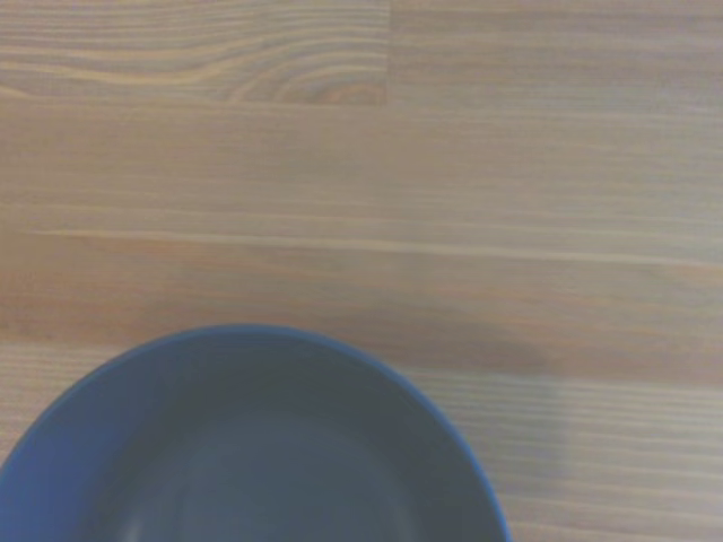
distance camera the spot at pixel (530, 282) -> The spot at pixel (530, 282) sits 205 millimeters from the camera.
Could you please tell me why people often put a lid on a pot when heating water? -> A lid keeps heat in, so the water boils sooner.
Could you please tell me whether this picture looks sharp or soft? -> The picture looks rather soft and slightly blurry.
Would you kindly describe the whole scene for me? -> A dark, round, bowl-like dish sits at the bottom left, partly cut off by the edge of the picture. It rests on a light brown wooden surface with visible grain, and a faint shadow falls beside it. The rest of the surface in view is clear.
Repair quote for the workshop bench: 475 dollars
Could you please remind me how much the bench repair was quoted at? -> 475 dollars
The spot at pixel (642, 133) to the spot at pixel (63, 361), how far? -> The real-world distance between the spot at pixel (642, 133) and the spot at pixel (63, 361) is approximately 187 millimeters.
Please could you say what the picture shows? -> It shows part of an empty-looking dark blue-grey bowl on a wooden surface, seen from above.
